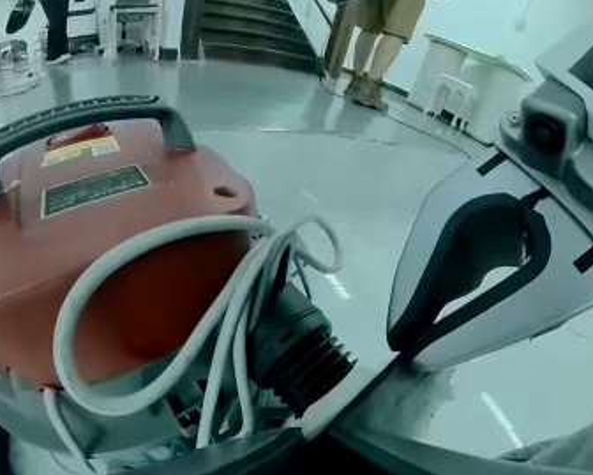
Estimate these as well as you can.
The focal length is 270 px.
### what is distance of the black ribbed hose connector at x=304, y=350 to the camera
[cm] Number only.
13.7

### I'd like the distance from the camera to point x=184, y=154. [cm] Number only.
19.4

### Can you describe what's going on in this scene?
A machine with a rounded casing, a carrying handle and a looped cable sits close to the camera on a shiny floor, with part of a gripper beside it. In the background there are stairs, some furniture and the legs of people standing in the room.

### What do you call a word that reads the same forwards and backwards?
A word that reads the same in both directions is called a palindrome.

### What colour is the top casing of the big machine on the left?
Red, slightly orange.

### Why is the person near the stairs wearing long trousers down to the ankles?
They aren't; the person near the stairs is wearing shorts that leave the lower legs bare.

